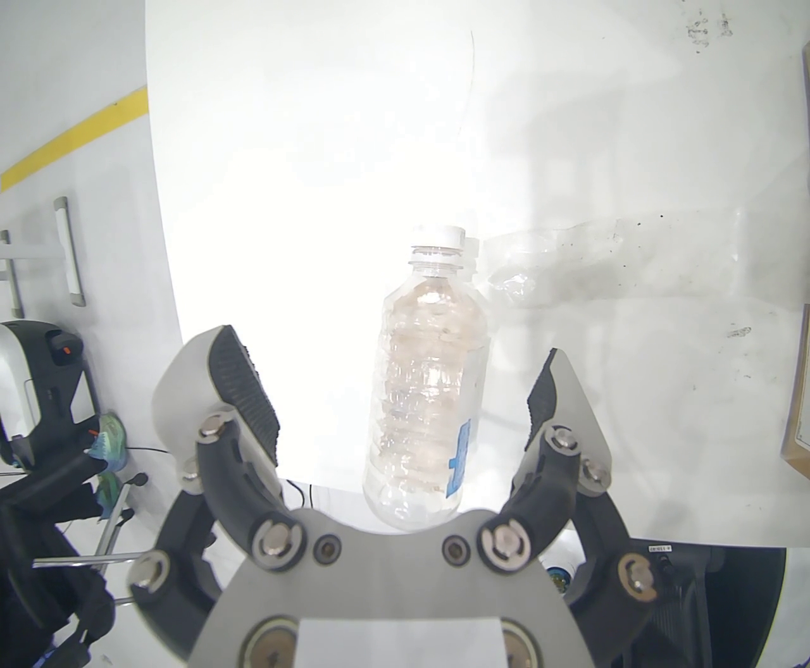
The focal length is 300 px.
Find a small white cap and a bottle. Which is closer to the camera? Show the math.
Small white cap: at (437, 235), depth ~ 18.5 cm
Bottle: at (431, 355), depth ~ 20.6 cm
Depths: 18.5 < 20.6
Closer: small white cap
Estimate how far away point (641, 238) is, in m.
0.166
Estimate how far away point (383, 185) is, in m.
0.204
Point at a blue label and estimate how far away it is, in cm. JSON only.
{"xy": [462, 437], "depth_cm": 20.8}
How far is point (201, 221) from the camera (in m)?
0.256
